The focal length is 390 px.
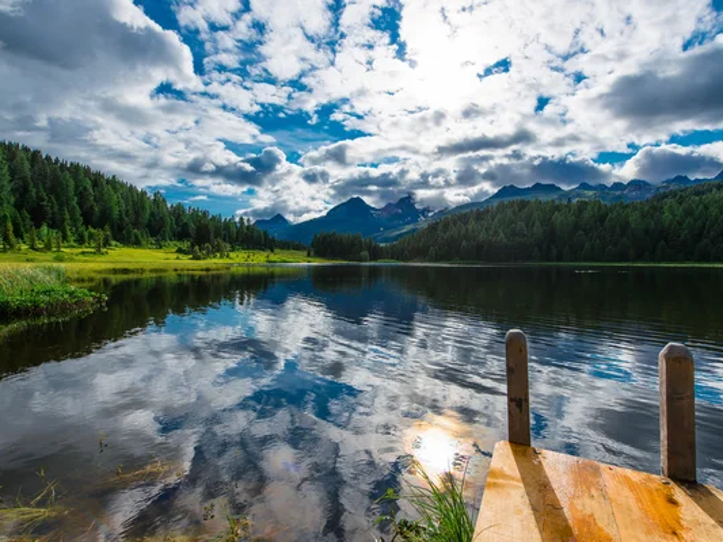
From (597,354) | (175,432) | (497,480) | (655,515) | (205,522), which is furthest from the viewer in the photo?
(597,354)

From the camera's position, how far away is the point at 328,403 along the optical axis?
15.9 meters

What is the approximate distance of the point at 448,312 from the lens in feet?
134

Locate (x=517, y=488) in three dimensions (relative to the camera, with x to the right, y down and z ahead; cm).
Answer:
(268, 375, 673)

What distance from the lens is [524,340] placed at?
8.16 metres

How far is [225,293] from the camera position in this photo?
56595 mm

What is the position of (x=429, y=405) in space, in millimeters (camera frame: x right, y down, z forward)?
(2694, 5365, 15553)

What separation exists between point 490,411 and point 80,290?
136 ft

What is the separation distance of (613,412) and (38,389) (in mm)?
23422

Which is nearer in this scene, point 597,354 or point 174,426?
point 174,426

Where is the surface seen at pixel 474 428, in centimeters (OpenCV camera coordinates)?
(384, 540, 1335)

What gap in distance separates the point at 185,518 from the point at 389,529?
446cm

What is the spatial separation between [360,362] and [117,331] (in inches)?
763

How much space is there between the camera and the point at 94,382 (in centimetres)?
1811

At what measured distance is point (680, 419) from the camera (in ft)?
22.7

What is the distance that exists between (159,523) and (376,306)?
124 ft

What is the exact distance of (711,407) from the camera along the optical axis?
49.7 feet

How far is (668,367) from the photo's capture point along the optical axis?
6926mm

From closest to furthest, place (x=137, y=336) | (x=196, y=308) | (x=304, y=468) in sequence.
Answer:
(x=304, y=468), (x=137, y=336), (x=196, y=308)

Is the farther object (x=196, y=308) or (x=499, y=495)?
(x=196, y=308)

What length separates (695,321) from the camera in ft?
108

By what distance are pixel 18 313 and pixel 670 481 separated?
42.0m

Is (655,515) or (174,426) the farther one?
(174,426)
